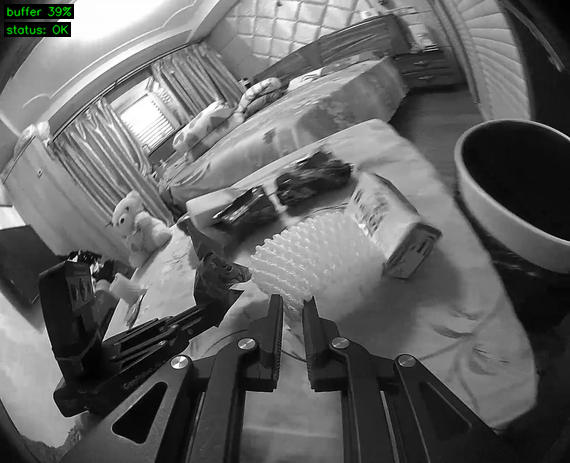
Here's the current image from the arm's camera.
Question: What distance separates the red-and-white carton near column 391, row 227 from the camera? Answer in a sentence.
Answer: As far as I can tell, the red-and-white carton near column 391, row 227 is 11.7 centimeters from the camera.

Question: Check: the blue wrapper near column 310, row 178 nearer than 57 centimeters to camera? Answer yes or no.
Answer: Yes.

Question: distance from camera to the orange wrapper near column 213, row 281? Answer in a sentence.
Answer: The orange wrapper near column 213, row 281 sits 15.9 centimeters from the camera.

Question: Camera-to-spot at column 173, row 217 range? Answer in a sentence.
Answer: Looking through the camera, the spot at column 173, row 217 is about 216.1 centimeters away.

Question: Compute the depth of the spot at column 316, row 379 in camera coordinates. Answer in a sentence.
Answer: The picture puts the spot at column 316, row 379 at a depth of 6.4 centimeters.

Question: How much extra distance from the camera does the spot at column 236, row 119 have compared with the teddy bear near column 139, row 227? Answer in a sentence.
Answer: The spot at column 236, row 119 is more remote from the camera than the teddy bear near column 139, row 227 by 96.4 centimeters.

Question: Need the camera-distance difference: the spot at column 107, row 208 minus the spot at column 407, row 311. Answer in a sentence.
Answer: Along the optical axis, the spot at column 107, row 208 is offset behind the spot at column 407, row 311 by 157.8 centimeters.

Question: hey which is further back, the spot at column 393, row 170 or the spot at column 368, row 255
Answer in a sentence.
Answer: Out of the spot at column 393, row 170 and the spot at column 368, row 255, the one further from the camera is the spot at column 393, row 170.

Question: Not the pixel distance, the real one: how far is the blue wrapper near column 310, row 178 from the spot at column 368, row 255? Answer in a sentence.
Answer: In the real scene, the blue wrapper near column 310, row 178 and the spot at column 368, row 255 are separated by 14.6 centimeters, point to point.

